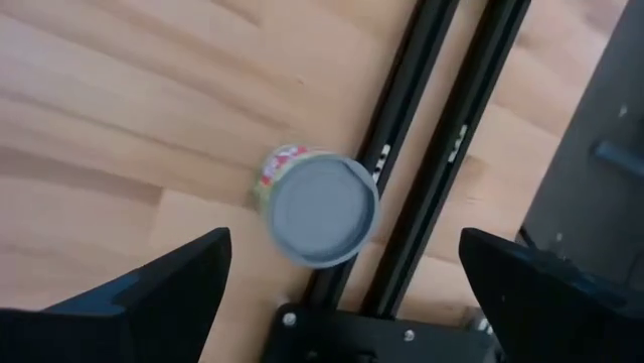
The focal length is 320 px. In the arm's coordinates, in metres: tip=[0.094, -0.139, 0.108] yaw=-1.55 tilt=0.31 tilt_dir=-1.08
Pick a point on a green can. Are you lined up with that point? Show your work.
Green can: at (321, 206)
Going straight down, the gripper lands at: (300, 185)
Error right in the image ≈ 0.013 m
Error up in the image ≈ -0.013 m
Image right, in the arm's axes = (cos(yaw), sin(yaw)) = (cos(-1.55), sin(-1.55)) = (0.021, -1.000)
Image up, in the arm's axes = (-sin(yaw), cos(yaw)) = (1.000, 0.021)
Move = error right × image right + error up × image up = 0.013 × (0.021, -1.000) + (-0.013) × (1.000, 0.021) = (-0.013, -0.013) m
Target = tip + move = (0.094, -0.139) + (-0.013, -0.013) = (0.081, -0.152) m
Distance to move = √((-0.013)² + (-0.013)²) = 0.018 m
Lined up (within 0.02 m)? 0.018 < 0.02, so yes
